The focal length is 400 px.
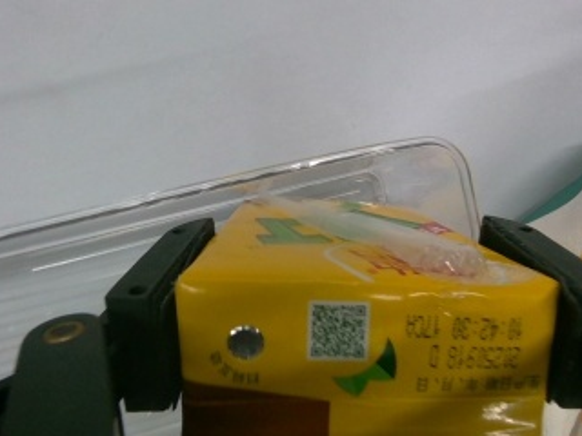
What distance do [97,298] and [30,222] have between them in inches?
1.71

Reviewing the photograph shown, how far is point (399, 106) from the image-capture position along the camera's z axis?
0.185m

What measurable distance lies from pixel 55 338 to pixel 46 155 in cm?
13.5

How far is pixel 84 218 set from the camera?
0.577 ft

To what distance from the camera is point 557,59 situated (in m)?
0.190

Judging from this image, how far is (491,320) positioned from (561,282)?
0.018 meters

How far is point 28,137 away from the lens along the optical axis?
0.566 feet

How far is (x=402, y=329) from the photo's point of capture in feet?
0.212

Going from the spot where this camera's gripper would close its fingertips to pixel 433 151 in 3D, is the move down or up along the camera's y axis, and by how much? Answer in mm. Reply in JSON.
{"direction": "up", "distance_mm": 40}

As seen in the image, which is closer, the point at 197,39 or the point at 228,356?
the point at 228,356

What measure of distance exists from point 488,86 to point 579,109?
5.1cm

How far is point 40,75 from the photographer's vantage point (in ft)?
0.562

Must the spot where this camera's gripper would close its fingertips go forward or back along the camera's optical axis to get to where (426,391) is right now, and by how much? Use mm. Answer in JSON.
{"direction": "back", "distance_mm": 46}

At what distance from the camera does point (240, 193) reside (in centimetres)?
18.1

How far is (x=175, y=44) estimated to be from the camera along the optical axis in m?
0.175

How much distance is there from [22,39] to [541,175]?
0.246 meters

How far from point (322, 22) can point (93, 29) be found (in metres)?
0.100

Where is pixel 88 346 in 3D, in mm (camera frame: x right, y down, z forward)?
(-32, 20, 64)

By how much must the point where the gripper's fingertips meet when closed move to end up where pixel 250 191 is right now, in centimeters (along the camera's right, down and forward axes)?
(-3.3, -2.0, 6.8)

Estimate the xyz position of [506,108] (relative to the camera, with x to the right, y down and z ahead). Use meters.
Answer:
(0.107, -0.055, 0.190)

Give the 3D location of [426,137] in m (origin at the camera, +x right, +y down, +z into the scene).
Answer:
(0.066, -0.039, 0.187)

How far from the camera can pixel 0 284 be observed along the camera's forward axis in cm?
17.5

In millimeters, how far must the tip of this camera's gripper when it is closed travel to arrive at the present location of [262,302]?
52

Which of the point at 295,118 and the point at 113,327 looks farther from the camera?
the point at 295,118
